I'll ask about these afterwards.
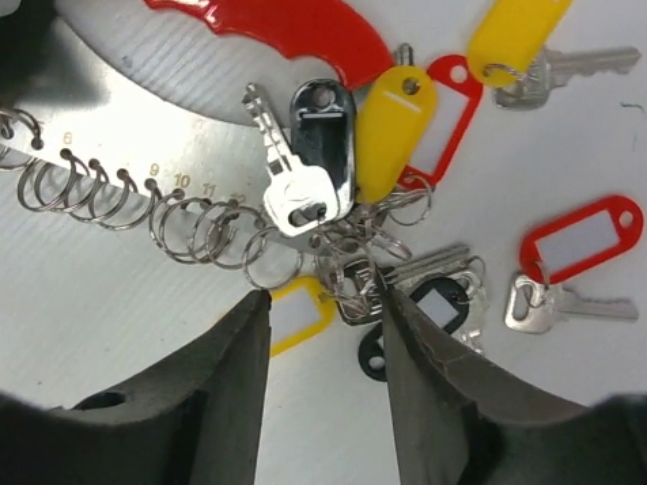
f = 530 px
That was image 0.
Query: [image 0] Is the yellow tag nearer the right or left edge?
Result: right
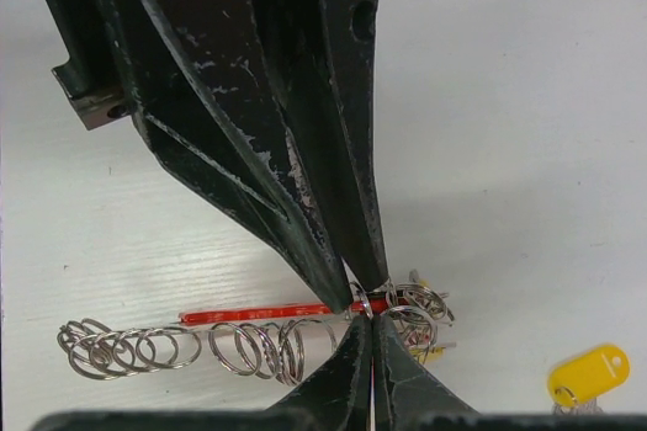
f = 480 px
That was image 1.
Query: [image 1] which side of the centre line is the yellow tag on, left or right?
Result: right
